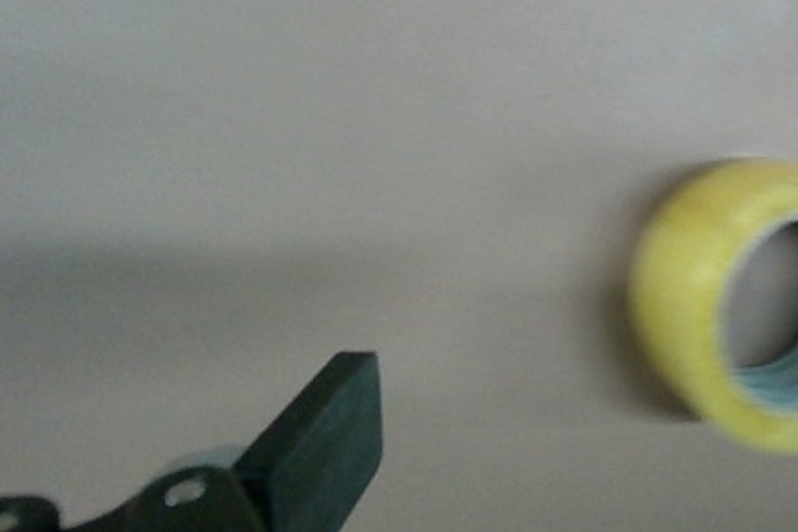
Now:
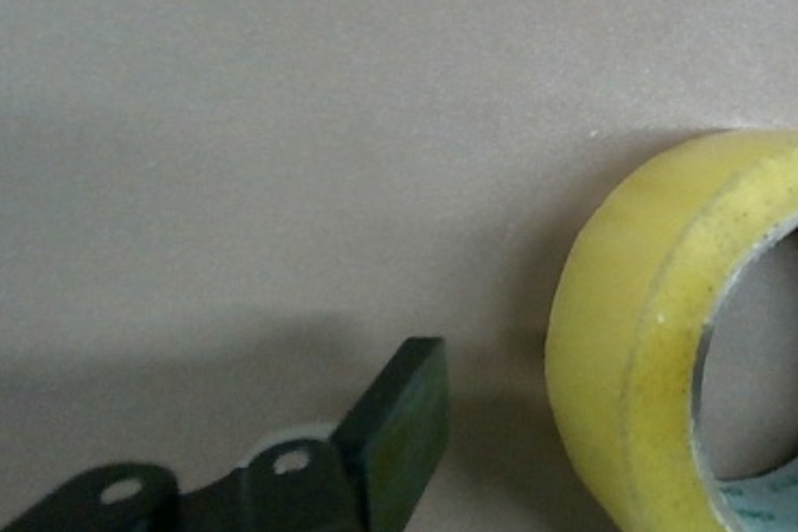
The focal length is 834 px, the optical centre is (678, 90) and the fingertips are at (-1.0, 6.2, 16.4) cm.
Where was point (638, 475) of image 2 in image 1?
[686, 364]
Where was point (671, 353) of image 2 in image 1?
[703, 302]
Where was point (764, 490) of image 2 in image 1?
[764, 373]
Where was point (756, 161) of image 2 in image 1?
[747, 195]
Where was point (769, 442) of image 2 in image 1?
[766, 346]
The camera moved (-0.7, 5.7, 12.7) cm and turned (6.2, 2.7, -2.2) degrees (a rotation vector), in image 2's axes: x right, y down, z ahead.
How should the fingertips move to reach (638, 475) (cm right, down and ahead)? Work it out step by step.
Same point in image 1: (686, 364)
Lens distortion: small
Corrected for the turn = (686, 364) rotated by (-6.2, -2.7, 2.2) degrees = (633, 468)
Disparity in y = 468 - 475 = -7 px, too small to triangulate
Estimated depth ≈ 15.5 cm
Right of the camera = (x - centre x) · depth / focal length = (638 - 678) · 15.5 / 834 = -0.7 cm
Down from the camera = (y - centre y) · depth / focal length = (475 - 90) · 15.5 / 834 = 7.2 cm
From the fingertips = (right, down, depth) - fingertips = (-0.7, 7.2, 15.5) - (-1.0, 6.2, 16.4) = (0.3, 1.0, -0.9) cm
Between the fingers? yes
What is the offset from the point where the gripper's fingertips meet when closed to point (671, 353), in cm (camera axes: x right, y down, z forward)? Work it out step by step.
Same point in image 1: (703, 302)
Lens distortion: small
Corrected for the turn = (703, 302) rotated by (-6.2, -2.7, 2.2) degrees = (654, 401)
Disparity in y = 401 - 353 = 48 px
Pixels from centre = 401 - 90 = 311 px
Depth = (focal length · move down - pixels from centre · move ahead) / disparity = (834 · 5.7 - 311 · 12.7) / 48 = (4753.8 - 3949.7) / 48 = 804.1 / 48 = 16.8 cm
Right of the camera = (x - centre x) · depth / focal length = (671 - 678) · 16.8 / 834 = -0.1 cm
Down from the camera = (y - centre y) · depth / focal length = (353 - 90) · 16.8 / 834 = 5.3 cm
From the fingertips = (right, down, depth) - fingertips = (-0.1, 5.3, 16.8) - (-1.0, 6.2, 16.4) = (0.9, -0.9, 0.4) cm
Between the fingers? yes
